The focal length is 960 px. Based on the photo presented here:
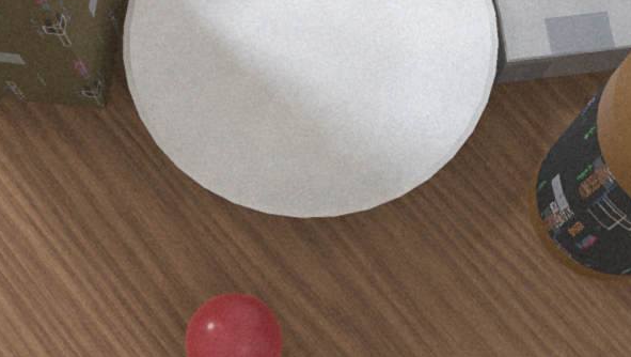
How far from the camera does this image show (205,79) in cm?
43.6

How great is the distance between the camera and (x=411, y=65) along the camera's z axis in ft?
1.444

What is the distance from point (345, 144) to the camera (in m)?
0.431

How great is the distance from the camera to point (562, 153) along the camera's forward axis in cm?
37.6

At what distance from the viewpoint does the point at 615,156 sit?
1.042ft

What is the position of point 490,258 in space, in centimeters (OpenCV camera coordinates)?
(7.7, 3.5, 42.2)

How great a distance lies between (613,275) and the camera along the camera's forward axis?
406 millimetres

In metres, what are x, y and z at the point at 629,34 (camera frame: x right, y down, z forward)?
(0.136, -0.062, 0.422)

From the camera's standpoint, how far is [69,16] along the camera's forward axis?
14.29 inches

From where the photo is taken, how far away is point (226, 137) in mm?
427

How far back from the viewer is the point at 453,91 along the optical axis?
16.70 inches

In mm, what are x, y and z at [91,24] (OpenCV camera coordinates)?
(-93, -64, 395)
